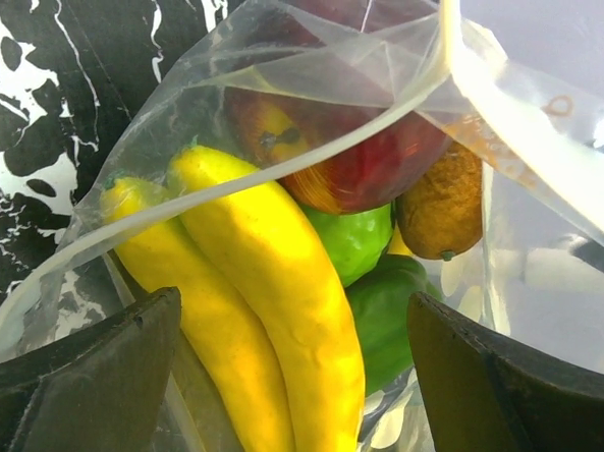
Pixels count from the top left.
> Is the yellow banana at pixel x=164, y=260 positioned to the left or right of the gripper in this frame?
Left
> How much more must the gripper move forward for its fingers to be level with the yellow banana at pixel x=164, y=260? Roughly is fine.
About 1 cm
